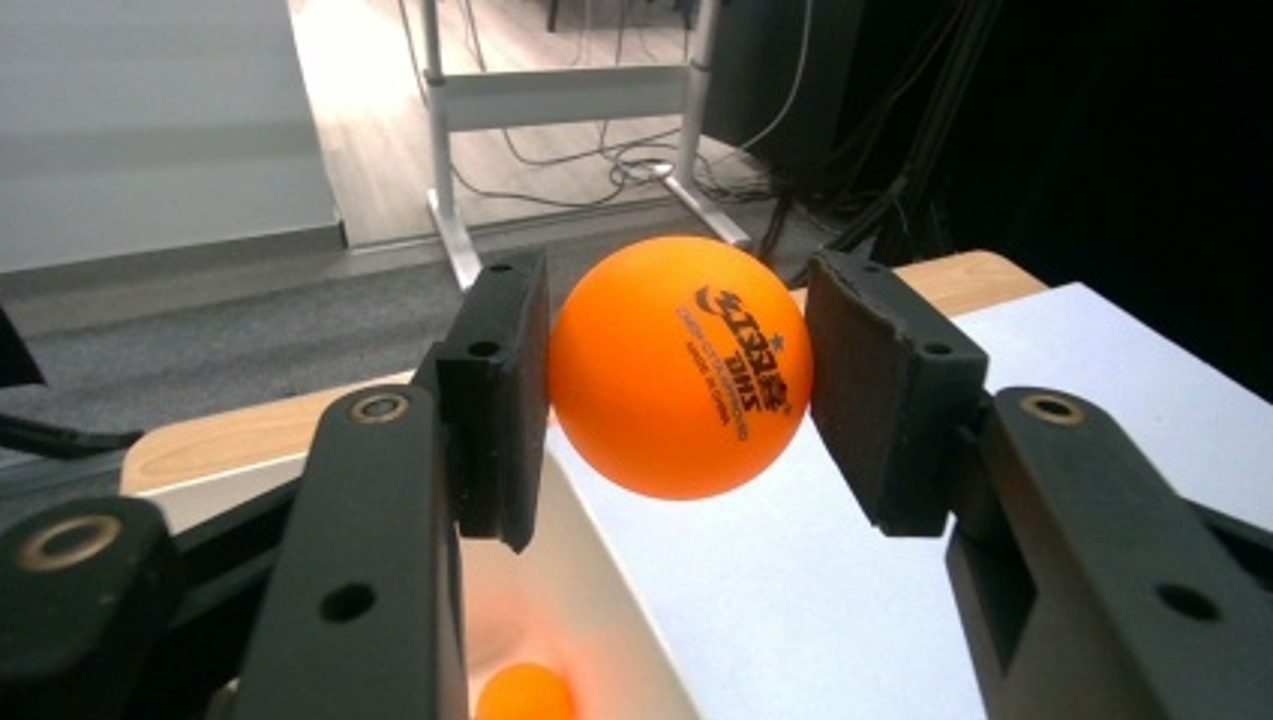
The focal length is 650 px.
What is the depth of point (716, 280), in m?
0.104
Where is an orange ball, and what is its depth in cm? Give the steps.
Location: (680, 364)
Endpoints: (586, 460), (773, 273)
Size in the image = sqrt((773 - 586)^2 + (460 - 273)^2) = 264 px
Real size: about 4.4 cm
Depth = focal length * real size / size in the image = 650 * 4.4 / 264 = 10.8 cm
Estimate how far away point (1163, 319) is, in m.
1.256
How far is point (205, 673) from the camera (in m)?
0.065
